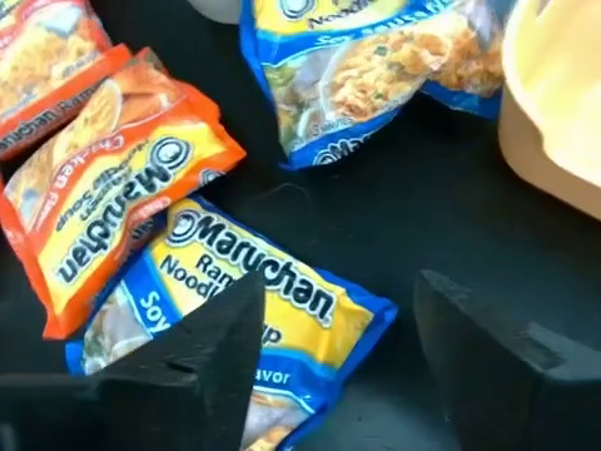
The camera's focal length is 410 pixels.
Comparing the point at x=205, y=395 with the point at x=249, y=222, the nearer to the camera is the point at x=205, y=395.
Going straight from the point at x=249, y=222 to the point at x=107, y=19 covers 20.5 centimetres.
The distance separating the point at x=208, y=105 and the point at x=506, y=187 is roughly 16.3 centimetres.
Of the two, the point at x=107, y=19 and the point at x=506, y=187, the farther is the point at x=107, y=19.
